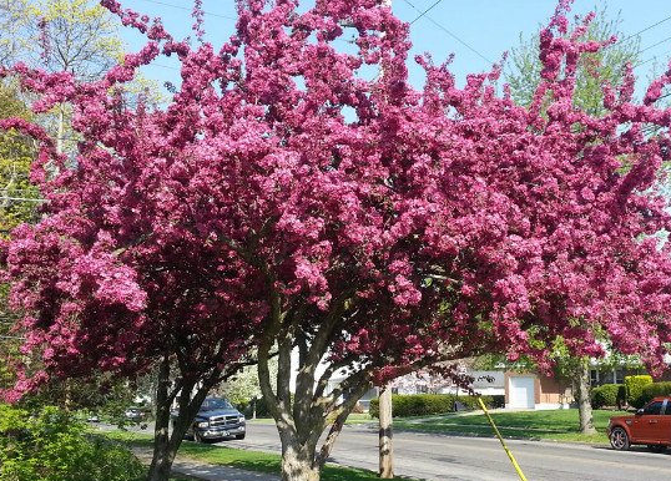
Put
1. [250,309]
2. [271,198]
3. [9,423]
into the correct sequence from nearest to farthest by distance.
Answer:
[271,198]
[250,309]
[9,423]

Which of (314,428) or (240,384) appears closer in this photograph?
(314,428)

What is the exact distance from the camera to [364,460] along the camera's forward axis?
79.2ft

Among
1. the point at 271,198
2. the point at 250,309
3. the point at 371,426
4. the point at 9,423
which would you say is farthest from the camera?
the point at 371,426

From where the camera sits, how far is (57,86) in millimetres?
9615

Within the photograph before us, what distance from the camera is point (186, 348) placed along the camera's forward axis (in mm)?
14133

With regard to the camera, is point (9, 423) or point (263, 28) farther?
point (9, 423)

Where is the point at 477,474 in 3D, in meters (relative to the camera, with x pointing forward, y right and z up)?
(20.08, 3.54, -5.84)

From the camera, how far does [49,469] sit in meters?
16.7

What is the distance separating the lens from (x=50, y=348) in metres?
11.7

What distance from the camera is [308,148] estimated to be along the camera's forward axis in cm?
856

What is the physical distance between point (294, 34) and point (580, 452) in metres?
19.7

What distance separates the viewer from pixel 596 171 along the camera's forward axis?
9.96 meters

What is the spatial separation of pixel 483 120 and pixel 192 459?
686 inches

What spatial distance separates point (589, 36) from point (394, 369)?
73.7 ft

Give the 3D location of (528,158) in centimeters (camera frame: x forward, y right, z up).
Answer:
(919, 219, 93)

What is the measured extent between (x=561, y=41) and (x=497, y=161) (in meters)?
2.13

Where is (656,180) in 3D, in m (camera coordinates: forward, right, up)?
(10.35, 4.15, 0.78)

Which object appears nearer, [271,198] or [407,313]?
[271,198]

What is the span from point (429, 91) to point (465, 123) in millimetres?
995

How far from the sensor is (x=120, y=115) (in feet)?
29.7

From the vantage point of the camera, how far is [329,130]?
28.5ft

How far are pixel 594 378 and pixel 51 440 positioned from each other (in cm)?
5625
